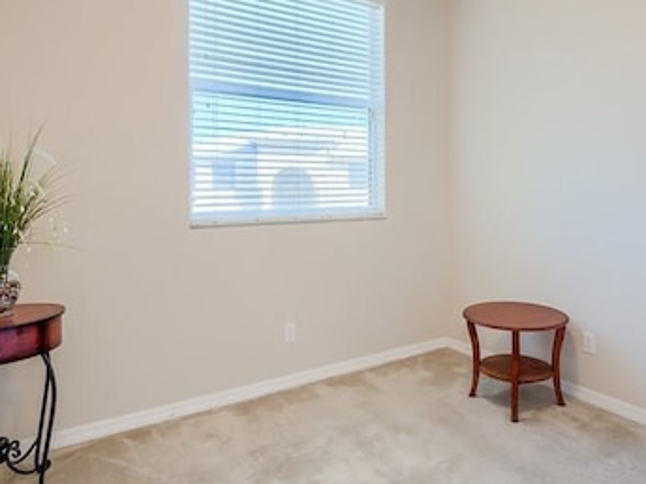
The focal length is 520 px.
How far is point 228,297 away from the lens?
313 cm

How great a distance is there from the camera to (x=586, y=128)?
9.06 ft

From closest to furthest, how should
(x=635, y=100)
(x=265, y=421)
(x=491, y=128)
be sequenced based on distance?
(x=635, y=100), (x=265, y=421), (x=491, y=128)

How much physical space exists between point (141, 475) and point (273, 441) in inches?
22.5

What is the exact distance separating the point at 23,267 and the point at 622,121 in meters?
3.06

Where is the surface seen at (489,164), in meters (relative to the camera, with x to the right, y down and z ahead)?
(1.17, -0.55, 3.49)

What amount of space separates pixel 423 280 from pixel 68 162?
7.87ft

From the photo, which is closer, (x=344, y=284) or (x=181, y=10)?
(x=181, y=10)

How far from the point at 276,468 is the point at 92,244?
1380 mm

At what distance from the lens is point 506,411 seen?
2.84 meters

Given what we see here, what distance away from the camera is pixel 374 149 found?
3.63m

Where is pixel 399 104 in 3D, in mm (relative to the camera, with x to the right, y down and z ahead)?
(554, -995, 3619)

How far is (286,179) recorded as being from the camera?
10.8 ft

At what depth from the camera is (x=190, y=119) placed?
293cm

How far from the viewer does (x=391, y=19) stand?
352 cm

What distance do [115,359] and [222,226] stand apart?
843 millimetres

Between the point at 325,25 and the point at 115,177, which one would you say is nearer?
the point at 115,177

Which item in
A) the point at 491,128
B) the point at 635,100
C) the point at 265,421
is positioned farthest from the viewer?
the point at 491,128

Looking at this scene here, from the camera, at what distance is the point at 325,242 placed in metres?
3.44

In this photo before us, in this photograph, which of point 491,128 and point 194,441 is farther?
point 491,128

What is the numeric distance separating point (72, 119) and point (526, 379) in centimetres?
265

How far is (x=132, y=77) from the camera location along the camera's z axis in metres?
2.75

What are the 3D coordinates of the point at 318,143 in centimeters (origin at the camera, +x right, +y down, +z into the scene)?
(-2, -65, 339)
